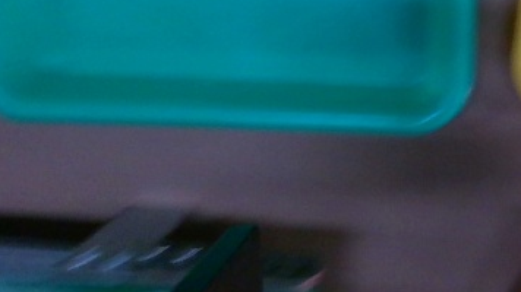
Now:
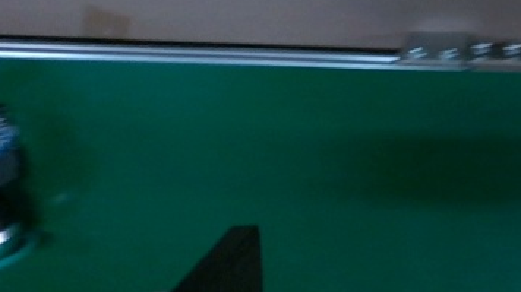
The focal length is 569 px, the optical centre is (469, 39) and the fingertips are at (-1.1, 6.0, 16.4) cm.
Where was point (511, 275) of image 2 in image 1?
out of view
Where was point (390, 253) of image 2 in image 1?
out of view
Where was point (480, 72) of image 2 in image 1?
[142, 285]
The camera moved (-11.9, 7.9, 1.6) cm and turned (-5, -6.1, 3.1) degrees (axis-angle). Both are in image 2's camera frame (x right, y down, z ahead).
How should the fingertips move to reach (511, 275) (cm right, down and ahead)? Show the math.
Same point in image 1: out of view, so can't triangulate
Depth ≈ 28.4 cm
Right of the camera = (x - centre x) * depth / focal length = (511 - 469) * 28.4 / 569 = 2.1 cm
Down from the camera = (y - centre y) * depth / focal length = (275 - 39) * 28.4 / 569 = 11.8 cm
From the fingertips = (right, down, depth) - fingertips = (2.1, 11.8, 28.4) - (-1.1, 6.0, 16.4) = (3.2, 5.8, 12.0) cm
Would closing now pinch that exact spot? no
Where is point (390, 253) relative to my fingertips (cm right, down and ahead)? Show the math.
Same point in image 1: out of view, so can't triangulate
Depth ≈ 28.4 cm
Right of the camera = (x - centre x) * depth / focal length = (390 - 469) * 28.4 / 569 = -3.9 cm
Down from the camera = (y - centre y) * depth / focal length = (253 - 39) * 28.4 / 569 = 10.7 cm
From the fingertips = (right, down, depth) - fingertips = (-3.9, 10.7, 28.4) - (-1.1, 6.0, 16.4) = (-2.8, 4.7, 12.0) cm
Would closing now pinch that exact spot? no
